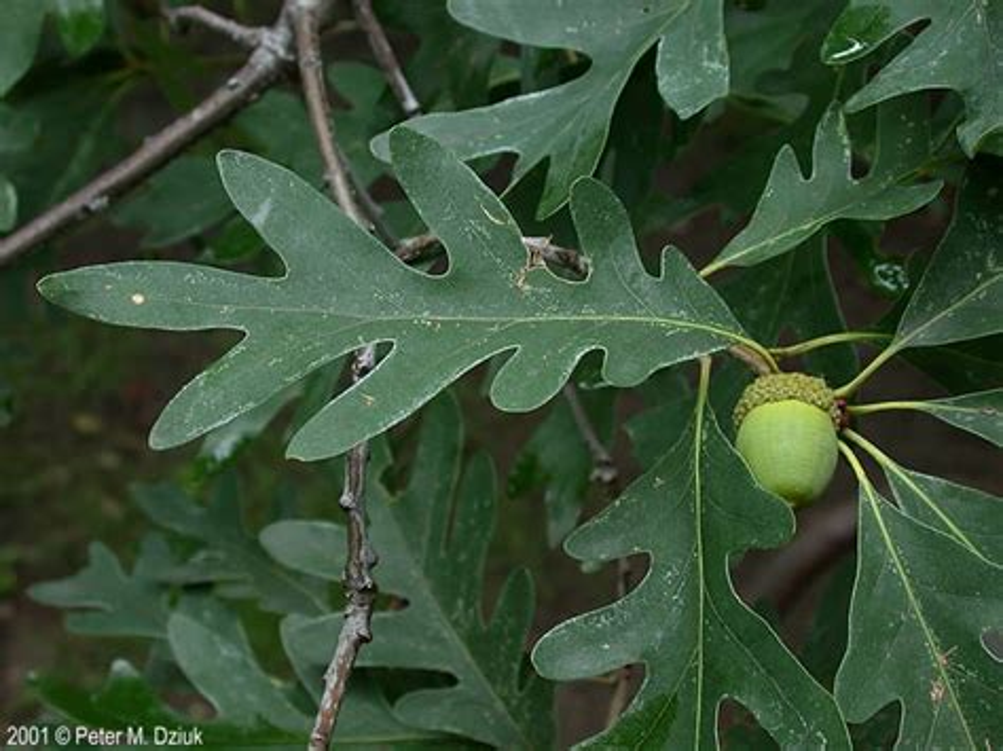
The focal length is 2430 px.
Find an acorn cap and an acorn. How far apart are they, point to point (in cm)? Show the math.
Acorn cap: at (788, 392), depth ≈ 41.7 cm
Acorn: at (790, 434), depth ≈ 40.8 cm
Difference across the image ≈ 0.7 cm
Depth difference = 41.7 - 40.8 = 0.9 cm
Total distance = sqrt(difference across the image^2 + depth difference^2) = sqrt(0.7^2 + 0.9^2) = 1.1 cm
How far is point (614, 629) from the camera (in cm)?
41.2
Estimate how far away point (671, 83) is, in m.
0.427
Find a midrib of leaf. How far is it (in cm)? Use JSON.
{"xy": [481, 320], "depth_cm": 40.7}
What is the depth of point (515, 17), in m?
0.449
